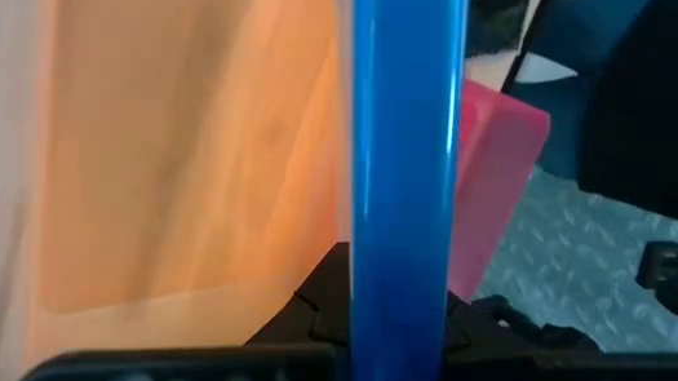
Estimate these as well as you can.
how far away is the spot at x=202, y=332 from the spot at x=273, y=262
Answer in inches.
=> About 3 inches.
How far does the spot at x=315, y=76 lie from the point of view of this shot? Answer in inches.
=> About 11 inches.
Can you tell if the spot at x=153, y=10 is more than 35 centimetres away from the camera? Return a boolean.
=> False
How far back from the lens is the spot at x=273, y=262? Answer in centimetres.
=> About 31 centimetres.
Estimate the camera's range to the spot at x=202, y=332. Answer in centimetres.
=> About 30 centimetres.
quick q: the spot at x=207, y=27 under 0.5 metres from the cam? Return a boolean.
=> True
